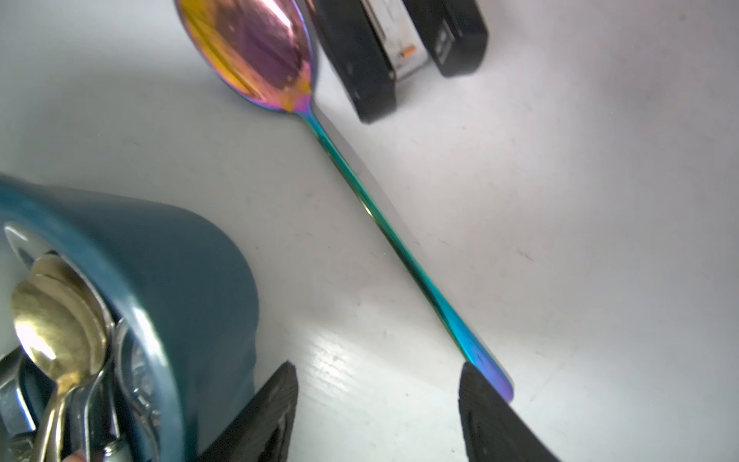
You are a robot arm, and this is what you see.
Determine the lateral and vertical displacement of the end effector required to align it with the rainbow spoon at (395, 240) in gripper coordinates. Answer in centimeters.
right 1.1 cm / up 3.3 cm

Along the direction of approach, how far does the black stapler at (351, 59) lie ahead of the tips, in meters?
about 0.032 m

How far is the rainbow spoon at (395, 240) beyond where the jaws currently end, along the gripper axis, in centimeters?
about 3.8 cm

